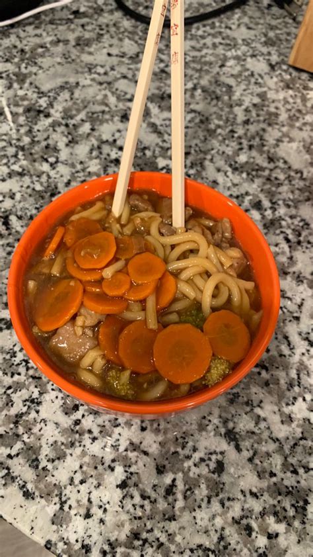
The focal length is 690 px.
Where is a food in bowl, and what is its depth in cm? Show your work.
Location: (142, 299)
Edge pixels: (25, 277), (259, 319)
Apparent size = sqrt((259 - 25)^2 + (319 - 277)^2) = 238 px
Physical size ≈ 14.3 cm
Depth = focal length * physical size / apparent size = 690 * 14.3 / 238 = 41.5 cm
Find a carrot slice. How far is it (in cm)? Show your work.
Location: (181, 353)
Edge pixels: (175, 325), (189, 382)
Apparent size = sqrt((189 - 175)^2 + (382 - 325)^2) = 59 px
Physical size ≈ 3.4 cm
Depth = focal length * physical size / apparent size = 690 * 3.4 / 59 = 39.8 cm
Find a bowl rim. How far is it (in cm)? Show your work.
Location: (122, 403)
Edge pixels: (9, 311), (271, 337)
Apparent size = sqrt((271 - 9)^2 + (337 - 311)^2) = 263 px
Physical size ≈ 14.2 cm
Depth = focal length * physical size / apparent size = 690 * 14.2 / 263 = 37.3 cm
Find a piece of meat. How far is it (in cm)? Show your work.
Location: (70, 343)
Edge pixels: (50, 339), (94, 347)
Apparent size = sqrt((94 - 50)^2 + (347 - 339)^2) = 45 px
Physical size ≈ 2.6 cm
Depth = focal length * physical size / apparent size = 690 * 2.6 / 45 = 39.9 cm
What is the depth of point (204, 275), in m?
0.438
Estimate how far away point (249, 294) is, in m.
0.436
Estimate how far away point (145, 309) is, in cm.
41.4
